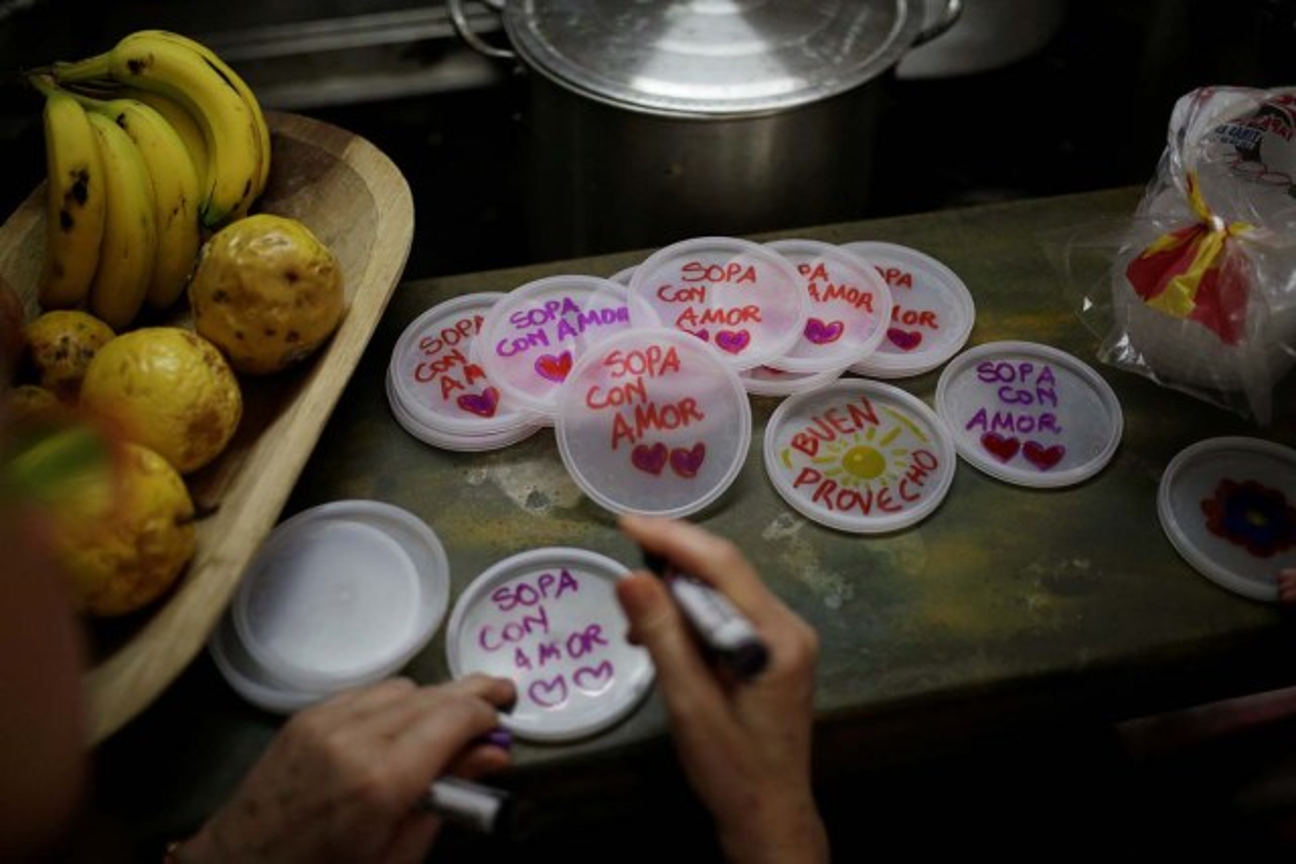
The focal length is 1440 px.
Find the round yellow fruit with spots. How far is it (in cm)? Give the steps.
Pixel: (126, 535)
Opposite edges: (88, 614), (163, 458)
Size in pixels = √((163 − 88)² + (614 − 458)²) = 173 px
Real size ≈ 9.0 cm
Distance = focal length × real size ÷ size in pixels = 1440 × 9.0 ÷ 173 = 74.9 cm
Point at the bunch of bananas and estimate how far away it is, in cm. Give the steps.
Pixel: (142, 170)
Opposite edges: (92, 312), (189, 39)
Size in pixels = √((189 − 92)² + (312 − 39)²) = 290 px
Real size ≈ 18.9 cm
Distance = focal length × real size ÷ size in pixels = 1440 × 18.9 ÷ 290 = 93.8 cm
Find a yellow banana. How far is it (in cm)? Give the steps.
Pixel: (71, 203)
Opposite edges: (69, 96), (69, 306)
Size in pixels = 306 − 96 = 210 px
Real size ≈ 13.0 cm
Distance = focal length × real size ÷ size in pixels = 1440 × 13.0 ÷ 210 = 89.1 cm
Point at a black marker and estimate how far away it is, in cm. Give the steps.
Pixel: (713, 620)
Opposite edges: (646, 551), (762, 670)
Size in pixels = √((762 − 646)² + (670 − 551)²) = 166 px
Real size ≈ 8.2 cm
Distance = focal length × real size ÷ size in pixels = 1440 × 8.2 ÷ 166 = 71.1 cm
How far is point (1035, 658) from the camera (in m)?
0.826
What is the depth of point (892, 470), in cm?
90.9
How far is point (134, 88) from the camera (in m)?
0.992
